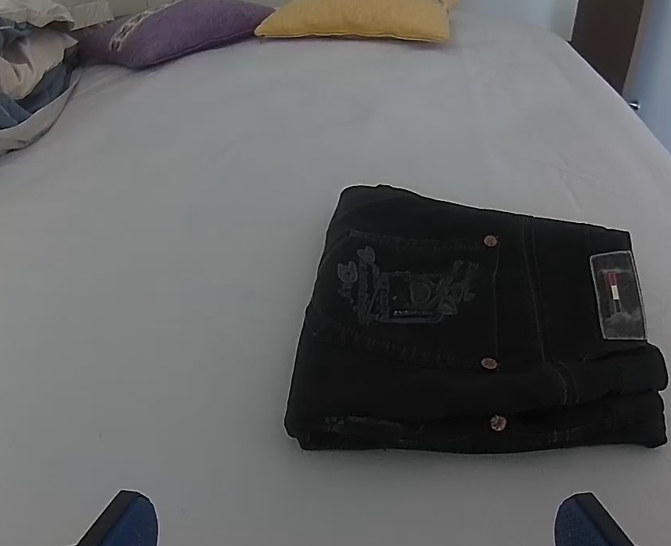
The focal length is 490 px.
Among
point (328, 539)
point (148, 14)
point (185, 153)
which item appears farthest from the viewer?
point (148, 14)

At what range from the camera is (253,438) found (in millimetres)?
211

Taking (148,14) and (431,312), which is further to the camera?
(148,14)

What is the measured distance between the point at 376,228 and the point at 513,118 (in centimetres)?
33.6

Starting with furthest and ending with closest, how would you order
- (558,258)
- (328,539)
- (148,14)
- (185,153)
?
(148,14) > (185,153) > (558,258) > (328,539)

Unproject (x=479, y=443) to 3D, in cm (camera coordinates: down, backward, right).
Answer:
(6.9, -18.4, 5.9)

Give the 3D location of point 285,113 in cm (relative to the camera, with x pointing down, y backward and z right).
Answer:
(-18.1, -52.7, -5.7)

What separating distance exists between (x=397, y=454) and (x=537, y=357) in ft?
0.259

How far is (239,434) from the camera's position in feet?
0.700

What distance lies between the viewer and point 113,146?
50.6cm

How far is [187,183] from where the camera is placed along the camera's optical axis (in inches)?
16.29

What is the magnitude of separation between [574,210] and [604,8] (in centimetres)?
287.2

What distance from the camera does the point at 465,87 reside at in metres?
0.600

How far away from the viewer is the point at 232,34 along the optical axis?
2.899ft

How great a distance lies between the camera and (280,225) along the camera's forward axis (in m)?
0.349

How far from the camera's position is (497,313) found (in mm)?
230

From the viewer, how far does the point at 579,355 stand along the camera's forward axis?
0.683 ft

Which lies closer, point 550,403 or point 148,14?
point 550,403

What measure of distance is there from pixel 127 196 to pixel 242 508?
12.52 inches

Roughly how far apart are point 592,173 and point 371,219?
0.270 m

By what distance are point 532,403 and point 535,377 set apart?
14 mm

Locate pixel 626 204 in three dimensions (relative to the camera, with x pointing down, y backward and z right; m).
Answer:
(-0.072, -0.376, 0.256)

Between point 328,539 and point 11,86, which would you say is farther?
point 11,86
